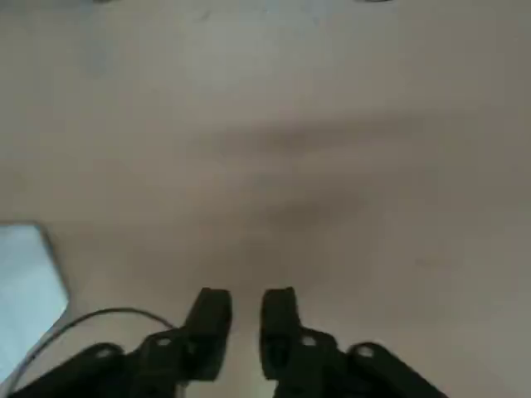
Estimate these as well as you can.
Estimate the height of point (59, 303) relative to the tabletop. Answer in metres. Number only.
0.023
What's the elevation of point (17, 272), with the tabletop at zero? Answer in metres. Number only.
0.060
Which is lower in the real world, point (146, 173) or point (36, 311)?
point (146, 173)
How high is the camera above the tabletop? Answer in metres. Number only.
0.365
